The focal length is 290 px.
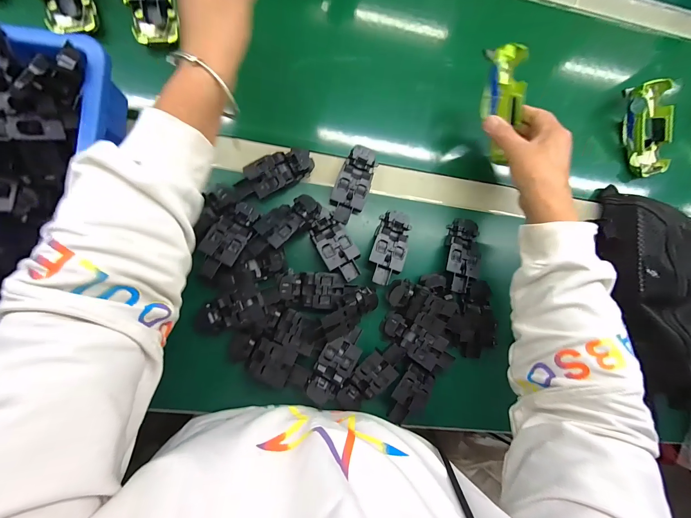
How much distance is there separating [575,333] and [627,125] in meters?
0.381

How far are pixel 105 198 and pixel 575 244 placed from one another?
16.44 inches

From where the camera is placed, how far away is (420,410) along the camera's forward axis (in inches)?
14.12

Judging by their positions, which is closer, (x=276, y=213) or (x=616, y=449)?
(x=616, y=449)

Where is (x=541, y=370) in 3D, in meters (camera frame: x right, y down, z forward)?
(0.200, 0.113, 0.297)

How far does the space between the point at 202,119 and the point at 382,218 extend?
232mm

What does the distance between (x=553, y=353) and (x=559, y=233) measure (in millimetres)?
120

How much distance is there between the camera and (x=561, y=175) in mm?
306

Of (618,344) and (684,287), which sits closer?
(618,344)

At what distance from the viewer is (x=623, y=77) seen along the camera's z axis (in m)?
0.638

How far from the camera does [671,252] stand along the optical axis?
374 millimetres

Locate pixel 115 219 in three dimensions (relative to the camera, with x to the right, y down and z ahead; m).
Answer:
(-0.165, -0.028, 0.209)

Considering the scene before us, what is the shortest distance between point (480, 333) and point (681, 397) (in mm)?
320

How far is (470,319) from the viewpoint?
38.0cm

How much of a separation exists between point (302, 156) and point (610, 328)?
369mm

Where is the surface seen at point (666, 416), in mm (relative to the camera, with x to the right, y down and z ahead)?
(478, 234, 435)

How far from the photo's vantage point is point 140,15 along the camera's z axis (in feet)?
1.196

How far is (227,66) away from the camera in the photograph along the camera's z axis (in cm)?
25.5

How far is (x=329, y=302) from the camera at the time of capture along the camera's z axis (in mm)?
360

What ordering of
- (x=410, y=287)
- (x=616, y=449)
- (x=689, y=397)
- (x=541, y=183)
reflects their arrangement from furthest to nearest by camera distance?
(x=689, y=397) > (x=410, y=287) > (x=541, y=183) > (x=616, y=449)

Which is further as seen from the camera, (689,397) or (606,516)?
(689,397)

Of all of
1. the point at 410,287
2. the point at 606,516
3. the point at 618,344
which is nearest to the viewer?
the point at 606,516

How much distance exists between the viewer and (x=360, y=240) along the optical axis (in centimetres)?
38.9
